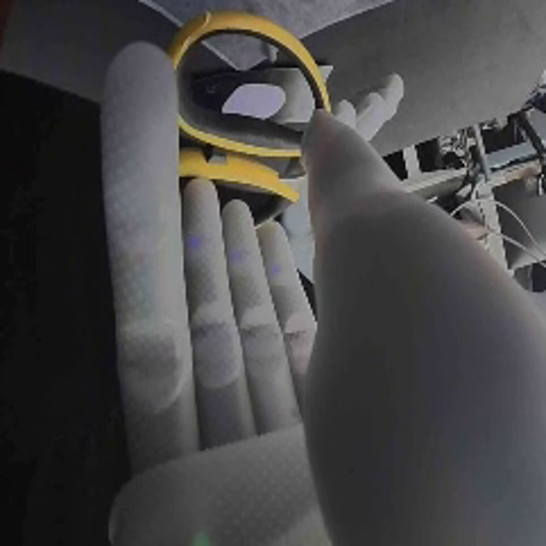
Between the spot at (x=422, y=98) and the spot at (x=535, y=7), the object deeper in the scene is the spot at (x=422, y=98).
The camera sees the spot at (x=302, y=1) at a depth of 240 mm.
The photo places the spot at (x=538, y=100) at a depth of 1050 mm.
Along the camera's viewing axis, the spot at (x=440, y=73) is 372 mm out.
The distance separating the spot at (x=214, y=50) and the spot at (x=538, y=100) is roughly 1670 mm.
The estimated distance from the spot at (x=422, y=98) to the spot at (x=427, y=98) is 11 mm.
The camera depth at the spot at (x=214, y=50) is 286 mm.
